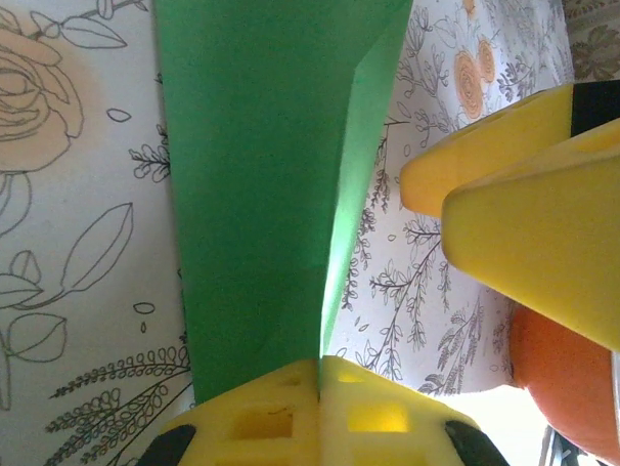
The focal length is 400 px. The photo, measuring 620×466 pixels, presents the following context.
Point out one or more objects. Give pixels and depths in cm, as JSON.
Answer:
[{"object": "paper", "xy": [259, 170], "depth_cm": 10.2}]

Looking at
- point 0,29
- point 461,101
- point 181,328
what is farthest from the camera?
point 461,101

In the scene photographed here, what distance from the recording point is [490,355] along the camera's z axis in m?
0.22

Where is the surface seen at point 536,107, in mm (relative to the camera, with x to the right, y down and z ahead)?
(75, -42, 130)

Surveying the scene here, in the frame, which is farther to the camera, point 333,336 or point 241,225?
point 333,336

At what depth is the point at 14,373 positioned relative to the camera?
0.07m

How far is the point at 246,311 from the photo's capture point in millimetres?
99

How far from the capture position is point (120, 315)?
3.16 inches

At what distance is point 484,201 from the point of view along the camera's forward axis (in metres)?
0.07

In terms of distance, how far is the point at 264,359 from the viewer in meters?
0.10

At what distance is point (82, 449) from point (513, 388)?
0.25 metres

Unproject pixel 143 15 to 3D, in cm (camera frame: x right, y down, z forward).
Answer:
(-3.7, -4.8, 8.8)

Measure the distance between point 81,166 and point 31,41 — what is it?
23mm

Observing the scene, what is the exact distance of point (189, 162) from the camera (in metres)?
0.09

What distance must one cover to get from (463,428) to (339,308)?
0.232 feet

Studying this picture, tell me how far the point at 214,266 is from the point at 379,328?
0.246ft

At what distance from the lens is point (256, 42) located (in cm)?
10.3

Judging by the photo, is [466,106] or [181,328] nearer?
[181,328]
